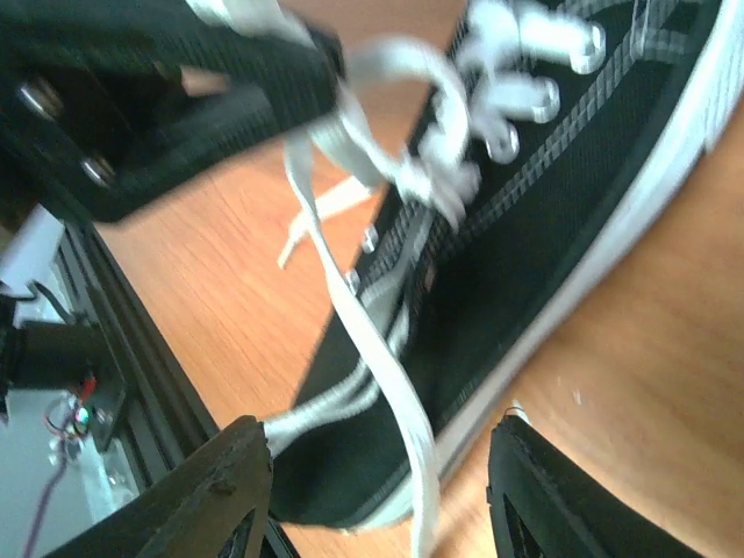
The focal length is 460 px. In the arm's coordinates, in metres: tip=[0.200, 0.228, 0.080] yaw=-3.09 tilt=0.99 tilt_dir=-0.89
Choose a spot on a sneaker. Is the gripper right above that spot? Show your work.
Sneaker: at (600, 98)
Spot straight below the gripper: (529, 432)
Offset right in the image ≈ 0.043 m
Offset up in the image ≈ 0.087 m
Image right, in the arm's axes = (cos(yaw), sin(yaw)) = (cos(-3.09), sin(-3.09)) = (-0.999, -0.052)
Image up, in the arm's axes = (-sin(yaw), cos(yaw)) = (0.052, -0.999)
Move = offset right × image right + offset up × image up = 0.043 × (-0.999, -0.052) + 0.087 × (0.052, -0.999) = (-0.038, -0.089) m
New position = tip + move = (0.200, 0.228) + (-0.038, -0.089) = (0.162, 0.139) m
Length of the move = √((-0.038)² + (-0.089)²) = 0.097 m
Lined up (within 0.02 m)? 0.097 ≥ 0.02, so no
